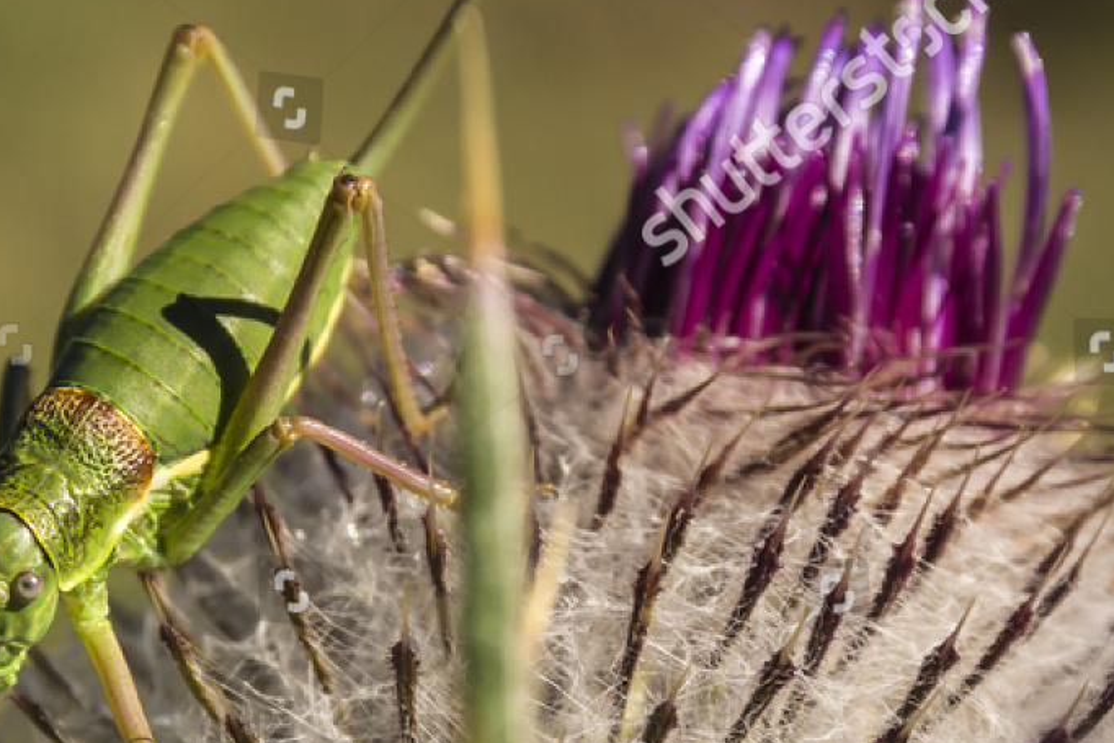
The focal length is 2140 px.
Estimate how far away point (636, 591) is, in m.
0.092
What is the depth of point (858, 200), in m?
0.104
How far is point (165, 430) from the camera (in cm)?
10.1
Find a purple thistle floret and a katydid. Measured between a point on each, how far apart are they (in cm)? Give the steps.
Purple thistle floret: pixel (843, 211), depth ~ 10.4 cm
Katydid: pixel (151, 427), depth ~ 10.1 cm
Offset in the image plane ~ 3.5 cm
Depth offset = 10.4 - 10.1 = 0.3 cm
Distance = sqrt(offset in the image plane**2 + depth offset**2) = sqrt(3.5**2 + 0.3**2) = 3.5 cm
